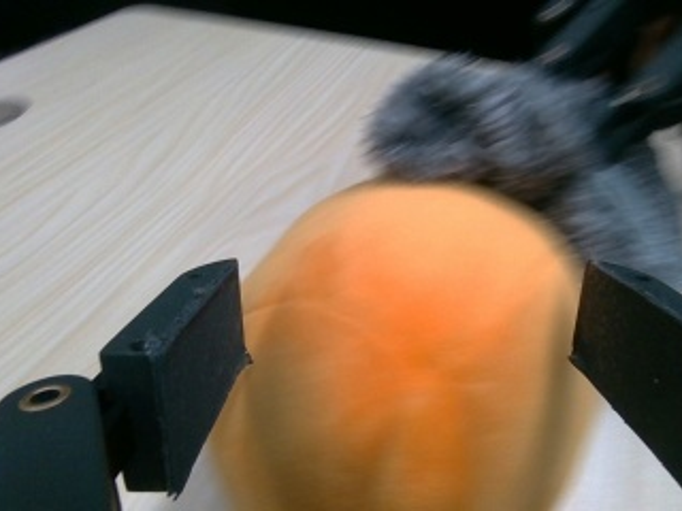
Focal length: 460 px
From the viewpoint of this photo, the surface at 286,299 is 0.106 m away.
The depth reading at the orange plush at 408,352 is 0.107 m.
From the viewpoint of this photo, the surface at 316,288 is 0.104 m away.
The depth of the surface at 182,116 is 0.376 m.
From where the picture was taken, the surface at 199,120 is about 0.372 m away.
